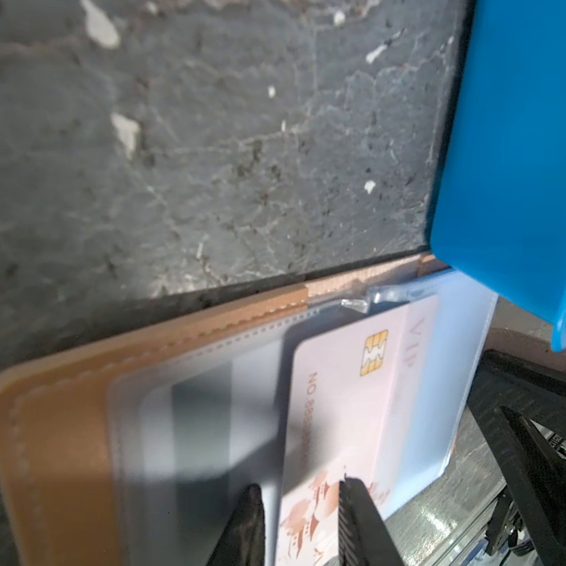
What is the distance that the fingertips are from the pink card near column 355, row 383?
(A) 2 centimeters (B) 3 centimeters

(B)

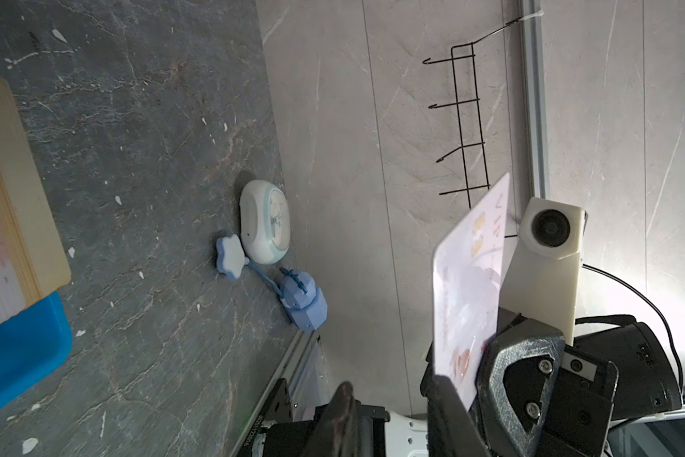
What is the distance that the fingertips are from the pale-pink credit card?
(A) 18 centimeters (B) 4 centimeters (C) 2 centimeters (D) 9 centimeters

(B)

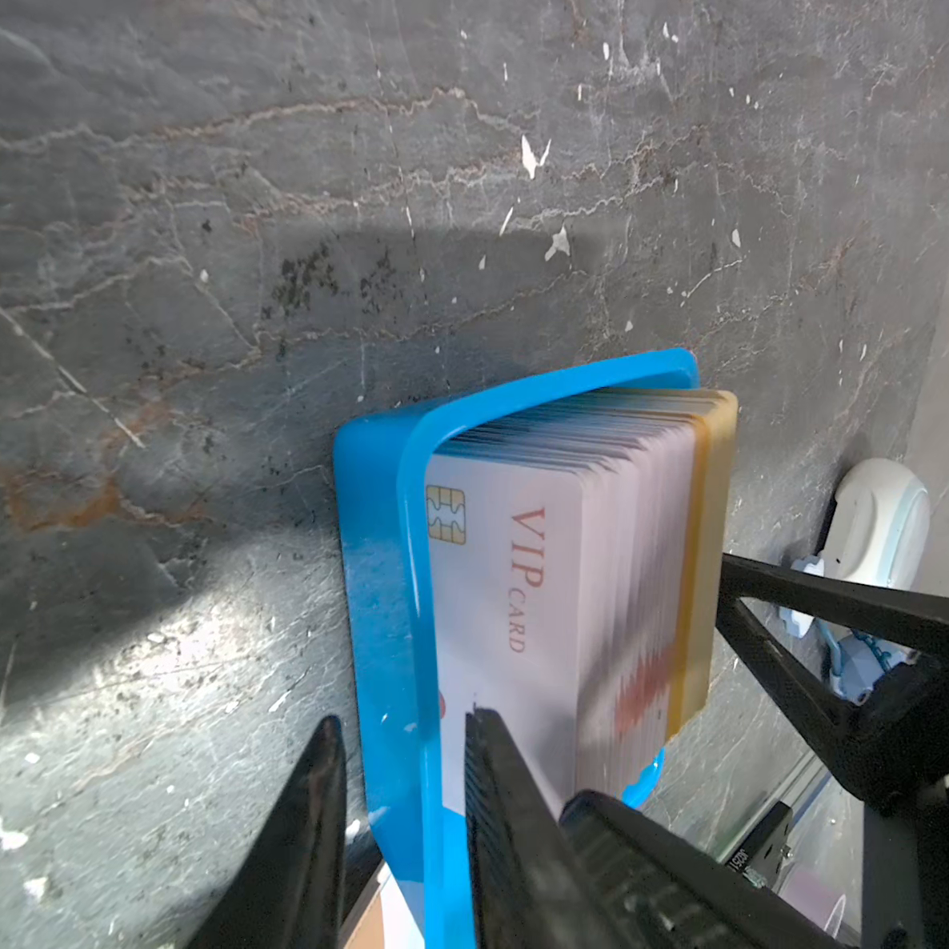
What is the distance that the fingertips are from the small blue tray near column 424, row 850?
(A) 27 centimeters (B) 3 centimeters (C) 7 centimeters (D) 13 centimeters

(B)

